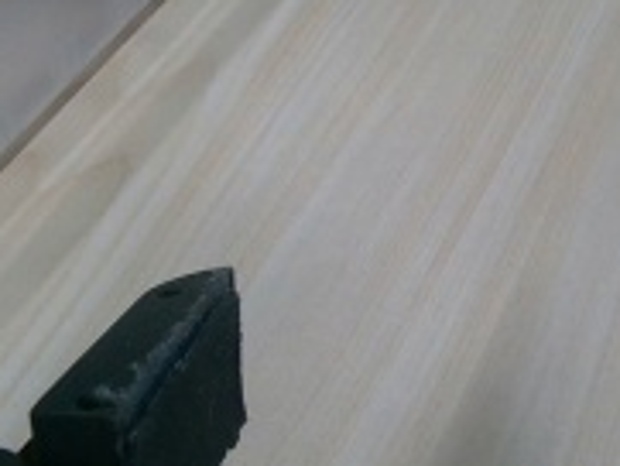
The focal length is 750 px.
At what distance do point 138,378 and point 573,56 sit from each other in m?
0.19

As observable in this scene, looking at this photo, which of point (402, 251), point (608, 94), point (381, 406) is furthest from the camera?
point (608, 94)

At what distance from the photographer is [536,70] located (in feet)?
0.71

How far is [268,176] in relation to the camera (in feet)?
0.65

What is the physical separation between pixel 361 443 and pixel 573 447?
4.6 centimetres

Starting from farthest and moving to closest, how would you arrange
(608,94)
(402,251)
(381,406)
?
(608,94) > (402,251) > (381,406)

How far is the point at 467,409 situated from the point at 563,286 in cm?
4.1

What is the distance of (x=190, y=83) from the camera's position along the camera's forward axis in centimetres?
21.7

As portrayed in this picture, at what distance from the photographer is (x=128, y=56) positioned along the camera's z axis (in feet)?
0.73

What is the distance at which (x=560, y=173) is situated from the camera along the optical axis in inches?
7.69

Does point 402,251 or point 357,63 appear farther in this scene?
point 357,63

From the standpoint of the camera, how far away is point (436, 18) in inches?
9.09

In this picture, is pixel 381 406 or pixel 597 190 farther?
pixel 597 190

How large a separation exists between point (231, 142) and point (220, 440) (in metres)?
0.13

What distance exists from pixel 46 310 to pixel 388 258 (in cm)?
7.9

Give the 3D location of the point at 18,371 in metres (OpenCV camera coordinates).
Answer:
(-0.062, 0.030, 0.170)

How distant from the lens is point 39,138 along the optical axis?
0.21 metres

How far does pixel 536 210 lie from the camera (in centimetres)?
18.9

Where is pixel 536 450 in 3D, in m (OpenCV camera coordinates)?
(0.049, 0.047, 0.154)

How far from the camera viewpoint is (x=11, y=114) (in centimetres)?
19.0

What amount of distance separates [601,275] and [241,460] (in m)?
0.10

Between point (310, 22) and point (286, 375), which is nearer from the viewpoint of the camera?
point (286, 375)

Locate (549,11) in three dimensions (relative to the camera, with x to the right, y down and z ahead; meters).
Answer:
(0.076, -0.070, 0.231)
